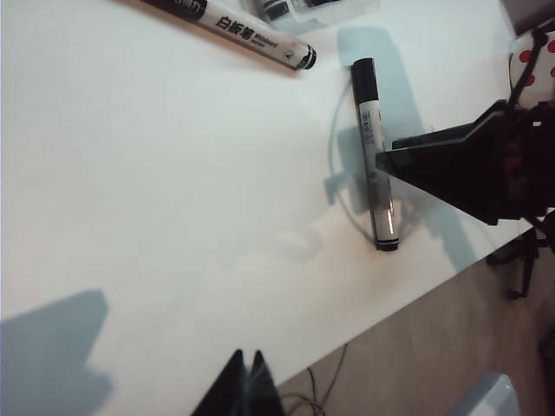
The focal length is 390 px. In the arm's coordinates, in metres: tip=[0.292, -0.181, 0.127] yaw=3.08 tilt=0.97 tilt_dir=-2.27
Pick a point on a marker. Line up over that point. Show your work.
Marker: at (365, 86)
Where the gripper would land: (110, 332)
Gap right in the image ≈ 0.157 m
Gap up in the image ≈ 0.169 m
Image right, in the arm's axes = (cos(yaw), sin(yaw)) = (cos(3.08), sin(3.08)) = (-0.998, 0.062)
Image up, in the arm's axes = (-sin(yaw), cos(yaw)) = (-0.062, -0.998)
Move = gap right × image right + gap up × image up = 0.157 × (-0.998, 0.062) + 0.169 × (-0.062, -0.998) = (-0.167, -0.159) m
Goal = tip + move = (0.292, -0.181) + (-0.167, -0.159) = (0.125, -0.340) m
Length of the move = √((-0.167)² + (-0.159)²) = 0.231 m
Already lined up (within 0.02 m)? 0.231 ≥ 0.02, so no
